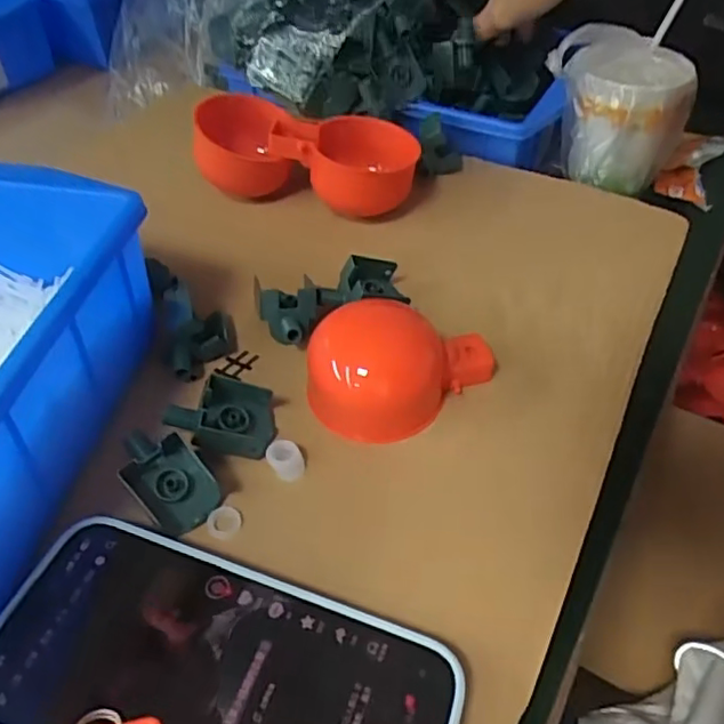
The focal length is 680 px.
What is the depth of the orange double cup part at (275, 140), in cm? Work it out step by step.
Opposite edges: (193, 137), (414, 178)
Actual size ~ 13.2 cm
Size in pixels = sqrt((414 - 193)**2 + (178 - 137)**2) = 225 px
Depth = focal length * actual size / size in pixels = 680 * 13.2 / 225 = 39.9 cm
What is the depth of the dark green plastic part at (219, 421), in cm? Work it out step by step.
Opposite edges: (169, 406), (273, 439)
Actual size ~ 4.5 cm
Size in pixels = sqrt((273 - 169)**2 + (439 - 406)**2) = 109 px
Depth = focal length * actual size / size in pixels = 680 * 4.5 / 109 = 28.1 cm
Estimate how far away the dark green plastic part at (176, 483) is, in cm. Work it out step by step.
Opposite edges: (131, 433), (204, 522)
Actual size ~ 4.6 cm
Size in pixels = sqrt((204 - 131)**2 + (522 - 433)**2) = 115 px
Depth = focal length * actual size / size in pixels = 680 * 4.6 / 115 = 27.2 cm
